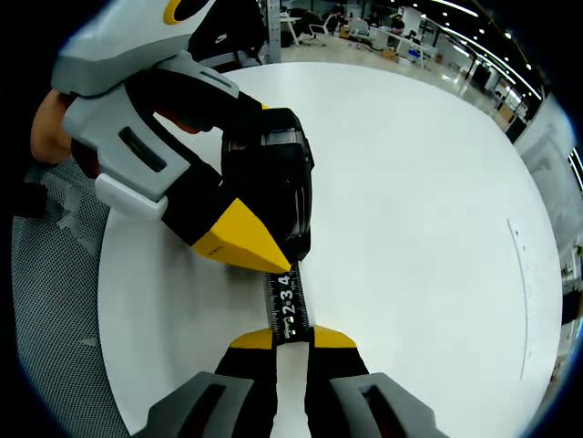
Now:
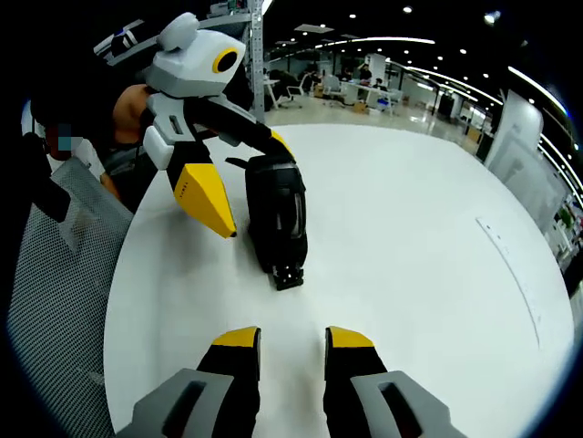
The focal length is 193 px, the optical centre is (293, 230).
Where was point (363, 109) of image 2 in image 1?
[392, 56]
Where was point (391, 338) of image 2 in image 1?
[385, 363]
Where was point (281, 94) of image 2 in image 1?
[303, 31]
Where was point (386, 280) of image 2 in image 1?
[399, 293]
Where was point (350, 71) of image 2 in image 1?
[380, 18]
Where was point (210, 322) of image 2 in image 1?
[192, 324]
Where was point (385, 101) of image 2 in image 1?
[417, 54]
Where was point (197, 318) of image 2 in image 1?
[178, 317]
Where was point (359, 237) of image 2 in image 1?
[378, 229]
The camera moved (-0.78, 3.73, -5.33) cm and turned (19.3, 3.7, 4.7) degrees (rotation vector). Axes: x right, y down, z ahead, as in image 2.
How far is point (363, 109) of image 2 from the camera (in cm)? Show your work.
In image 1: (392, 56)
Lens distortion: too large to triangulate
Depth ≈ 326.3 cm
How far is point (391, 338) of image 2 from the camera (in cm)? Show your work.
In image 1: (385, 363)
Lens distortion: too large to triangulate
Depth ≈ 13.1 cm
